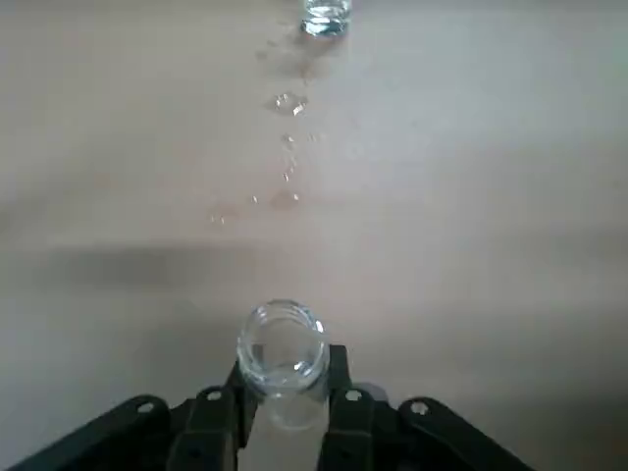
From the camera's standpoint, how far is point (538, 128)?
0.368m

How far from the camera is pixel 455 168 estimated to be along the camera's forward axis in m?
0.343

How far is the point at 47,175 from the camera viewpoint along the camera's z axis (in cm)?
33.6

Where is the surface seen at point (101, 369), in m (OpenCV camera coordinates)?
(-0.145, 0.087, 0.256)

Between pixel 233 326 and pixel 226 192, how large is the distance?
11.9 cm

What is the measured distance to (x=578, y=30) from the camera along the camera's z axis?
44.4 cm

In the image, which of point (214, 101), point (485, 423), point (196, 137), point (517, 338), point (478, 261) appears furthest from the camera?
point (214, 101)

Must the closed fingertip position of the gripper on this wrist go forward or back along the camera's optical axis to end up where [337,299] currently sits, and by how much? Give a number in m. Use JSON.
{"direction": "forward", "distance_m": 0.125}

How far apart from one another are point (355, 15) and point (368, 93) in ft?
0.457

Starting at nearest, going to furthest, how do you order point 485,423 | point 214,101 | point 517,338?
1. point 485,423
2. point 517,338
3. point 214,101

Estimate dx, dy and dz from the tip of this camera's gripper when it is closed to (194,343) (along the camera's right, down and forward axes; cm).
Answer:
(-7.6, 2.1, 10.9)

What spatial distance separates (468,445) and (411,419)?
1.5 cm

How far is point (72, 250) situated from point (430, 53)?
0.407 m

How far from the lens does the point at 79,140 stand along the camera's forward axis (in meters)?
0.357

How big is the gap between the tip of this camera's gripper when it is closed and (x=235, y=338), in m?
0.123

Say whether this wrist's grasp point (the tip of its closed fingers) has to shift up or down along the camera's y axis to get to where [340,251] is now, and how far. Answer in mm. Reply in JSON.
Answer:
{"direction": "up", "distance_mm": 42}

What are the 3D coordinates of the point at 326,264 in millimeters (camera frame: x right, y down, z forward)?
(8, 18, 295)

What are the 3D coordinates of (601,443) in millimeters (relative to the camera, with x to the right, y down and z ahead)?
(178, 126, 236)

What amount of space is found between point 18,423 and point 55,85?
0.328 metres

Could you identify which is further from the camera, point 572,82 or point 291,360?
point 572,82

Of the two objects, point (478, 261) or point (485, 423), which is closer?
point (485, 423)

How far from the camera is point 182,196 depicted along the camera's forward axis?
0.326m

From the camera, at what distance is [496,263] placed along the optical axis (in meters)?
0.296

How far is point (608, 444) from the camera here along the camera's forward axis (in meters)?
0.235

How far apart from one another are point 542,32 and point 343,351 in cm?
48.9

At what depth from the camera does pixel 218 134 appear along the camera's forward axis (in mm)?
361

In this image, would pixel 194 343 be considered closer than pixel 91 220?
Yes
